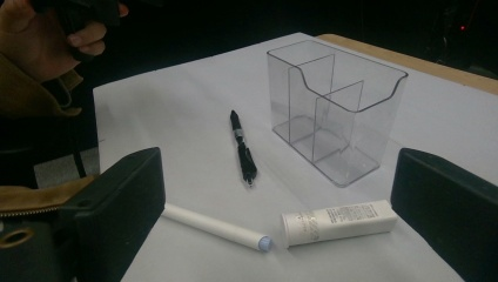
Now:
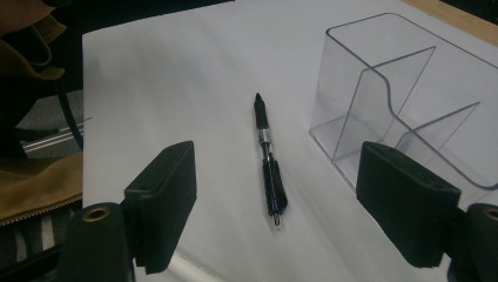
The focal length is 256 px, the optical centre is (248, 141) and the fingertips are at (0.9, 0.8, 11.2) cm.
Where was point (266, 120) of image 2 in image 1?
[239, 124]
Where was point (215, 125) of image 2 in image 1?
[201, 133]
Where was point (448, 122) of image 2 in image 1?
[349, 93]
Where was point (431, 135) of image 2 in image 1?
[340, 101]
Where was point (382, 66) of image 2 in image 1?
[302, 65]
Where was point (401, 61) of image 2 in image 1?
[314, 62]
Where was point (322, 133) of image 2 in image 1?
[280, 128]
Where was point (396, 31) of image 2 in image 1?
[313, 49]
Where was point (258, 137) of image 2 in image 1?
[234, 135]
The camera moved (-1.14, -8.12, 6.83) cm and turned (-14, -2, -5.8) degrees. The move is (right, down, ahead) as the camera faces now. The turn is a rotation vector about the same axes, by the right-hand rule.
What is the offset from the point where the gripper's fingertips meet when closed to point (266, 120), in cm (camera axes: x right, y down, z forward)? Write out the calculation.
In image 1: (239, 124)
Lens distortion: small
Corrected for the turn = (239, 124) rotated by (14, 2, 5.8) degrees = (253, 59)
Parallax in y = 59 - 120 = -61 px
Pixels from centre = 59 - 141 = -82 px
Depth = (focal length × move down - pixels from centre × move ahead) / parallax = (256 × (-8.12) - (-82) × 6.83) / (-61) = (-2078.72 - (-560.06)) / (-61) = -1518.66 / (-61) = 24.9 cm
Right of the camera = (x - centre x) × depth / focal length = (266 - 248) × 24.9 / 256 = 1.8 cm
Down from the camera = (y - centre y) × depth / focal length = (120 - 141) × 24.9 / 256 = -2.0 cm
From the fingertips = (right, down, depth) - fingertips = (1.8, -2.0, 24.9) - (0.9, 0.8, 11.2) = (0.9, -2.8, 13.7) cm
Between the fingers? no
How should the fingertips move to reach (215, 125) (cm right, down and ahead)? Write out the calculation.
In image 1: (201, 133)
Lens distortion: small
Corrected for the turn = (201, 133) rotated by (14, 2, 5.8) degrees = (213, 64)
Parallax in y = 64 - 125 = -61 px
Pixels from centre = 64 - 141 = -77 px
Depth = (focal length × move down - pixels from centre × move ahead) / parallax = (256 × (-8.12) - (-77) × 6.83) / (-61) = (-2078.72 - (-525.91)) / (-61) = -1552.81 / (-61) = 25.5 cm
Right of the camera = (x - centre x) × depth / focal length = (215 - 248) × 25.5 / 256 = -3.3 cm
Down from the camera = (y - centre y) × depth / focal length = (125 - 141) × 25.5 / 256 = -1.6 cm
From the fingertips = (right, down, depth) - fingertips = (-3.3, -1.6, 25.5) - (0.9, 0.8, 11.2) = (-4.2, -2.4, 14.3) cm
Between the fingers? no
